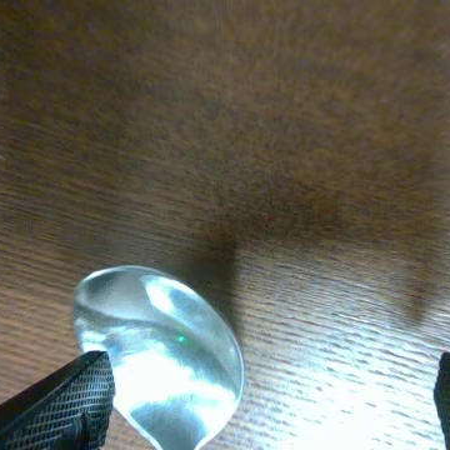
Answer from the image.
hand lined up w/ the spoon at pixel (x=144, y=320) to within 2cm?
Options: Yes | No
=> No
